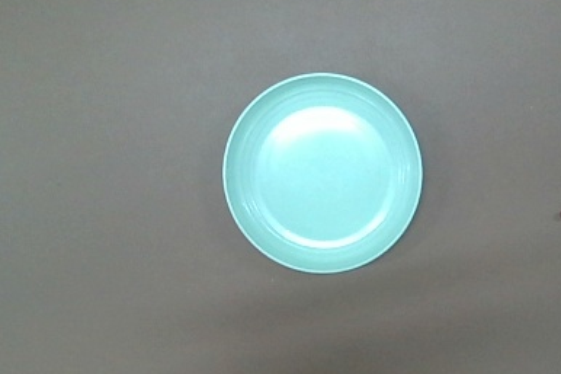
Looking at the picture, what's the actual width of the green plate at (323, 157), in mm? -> 197
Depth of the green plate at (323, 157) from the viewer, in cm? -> 58
